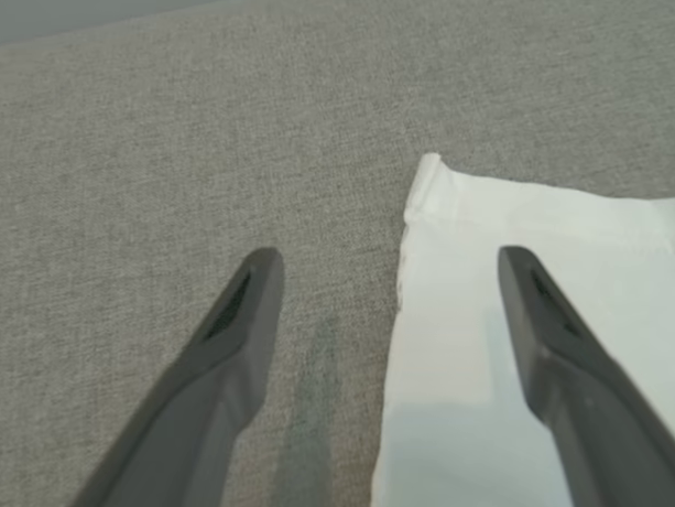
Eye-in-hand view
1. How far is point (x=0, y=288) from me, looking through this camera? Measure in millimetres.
The depth is 181 mm.
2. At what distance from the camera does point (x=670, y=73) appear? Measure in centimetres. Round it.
Approximately 18 cm.
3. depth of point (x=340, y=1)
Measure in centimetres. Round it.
Depth: 22 cm.
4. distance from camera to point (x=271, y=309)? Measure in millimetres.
99 mm.
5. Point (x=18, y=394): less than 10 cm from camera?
No.
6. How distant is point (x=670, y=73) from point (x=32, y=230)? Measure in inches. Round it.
9 in or so.
